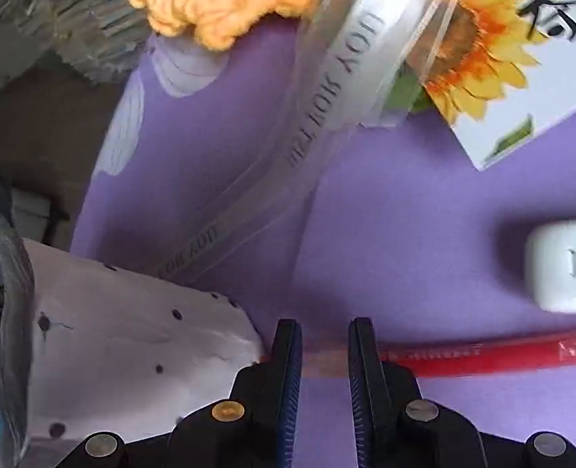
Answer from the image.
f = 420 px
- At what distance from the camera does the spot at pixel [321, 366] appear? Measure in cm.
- roughly 14.1 cm
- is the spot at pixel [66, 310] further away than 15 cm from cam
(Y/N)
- N
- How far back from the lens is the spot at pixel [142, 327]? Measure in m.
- roughly 0.113 m
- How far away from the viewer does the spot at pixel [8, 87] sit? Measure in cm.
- roughly 264.0 cm
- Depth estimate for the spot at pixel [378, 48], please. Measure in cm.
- roughly 10.9 cm
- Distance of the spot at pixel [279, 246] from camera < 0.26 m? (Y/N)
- Y
